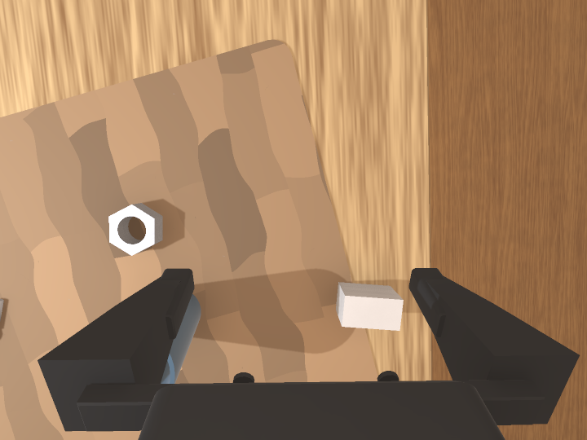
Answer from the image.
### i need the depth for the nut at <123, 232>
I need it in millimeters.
Looks like 315 millimeters.

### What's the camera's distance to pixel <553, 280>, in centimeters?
105.2 centimeters, roughly.

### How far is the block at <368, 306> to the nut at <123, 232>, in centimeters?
It comes to 22.2 centimeters.

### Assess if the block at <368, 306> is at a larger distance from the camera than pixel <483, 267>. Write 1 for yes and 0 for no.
0

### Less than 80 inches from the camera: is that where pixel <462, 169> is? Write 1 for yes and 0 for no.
1

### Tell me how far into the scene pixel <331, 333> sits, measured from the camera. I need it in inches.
Looks like 13.4 inches.

